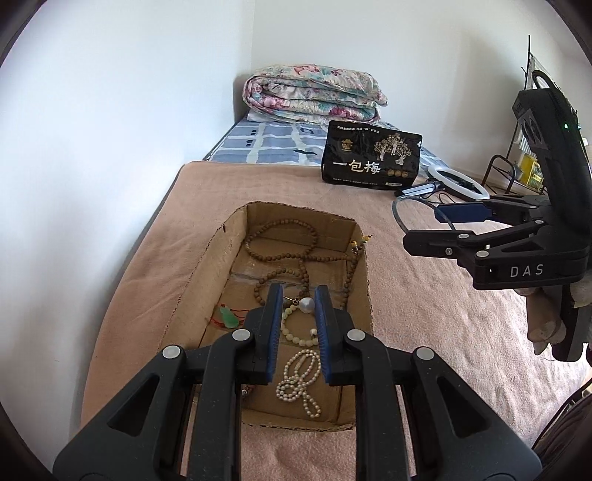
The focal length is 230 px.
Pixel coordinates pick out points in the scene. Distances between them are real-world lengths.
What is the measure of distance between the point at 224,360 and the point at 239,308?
0.20 m

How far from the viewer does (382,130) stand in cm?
44.8

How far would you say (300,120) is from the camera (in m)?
1.05

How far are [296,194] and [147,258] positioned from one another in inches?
12.43

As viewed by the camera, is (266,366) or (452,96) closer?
(266,366)

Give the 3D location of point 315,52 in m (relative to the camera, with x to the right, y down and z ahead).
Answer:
(0.129, -1.214, 1.173)

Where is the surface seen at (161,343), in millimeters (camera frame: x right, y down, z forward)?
(-115, 94, 152)

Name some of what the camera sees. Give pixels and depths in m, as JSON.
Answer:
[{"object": "cardboard box", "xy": [207, 281], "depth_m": 0.236}, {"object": "pink blanket", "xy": [425, 315], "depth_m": 0.261}]

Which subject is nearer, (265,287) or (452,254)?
(452,254)

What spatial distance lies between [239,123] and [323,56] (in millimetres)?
816

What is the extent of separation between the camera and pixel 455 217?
17.9 centimetres

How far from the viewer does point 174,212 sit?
1.270ft

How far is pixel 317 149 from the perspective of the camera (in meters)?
0.72

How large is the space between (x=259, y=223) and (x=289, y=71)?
0.93m

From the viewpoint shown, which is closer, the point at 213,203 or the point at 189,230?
the point at 189,230

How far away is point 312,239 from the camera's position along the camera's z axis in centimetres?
33.5

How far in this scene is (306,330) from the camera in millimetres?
238

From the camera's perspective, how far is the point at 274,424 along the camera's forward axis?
0.12m
